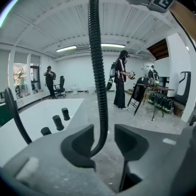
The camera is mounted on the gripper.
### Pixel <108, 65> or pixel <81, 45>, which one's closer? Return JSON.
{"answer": "pixel <81, 45>"}

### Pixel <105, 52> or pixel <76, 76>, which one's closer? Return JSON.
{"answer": "pixel <105, 52>"}

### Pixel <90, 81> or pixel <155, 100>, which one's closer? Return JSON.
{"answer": "pixel <155, 100>"}

